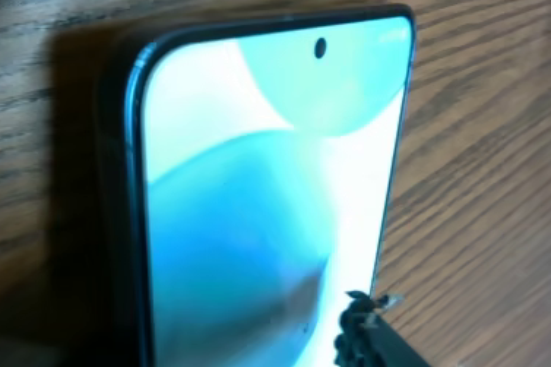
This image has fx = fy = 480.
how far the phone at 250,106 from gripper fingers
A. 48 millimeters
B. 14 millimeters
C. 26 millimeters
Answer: A
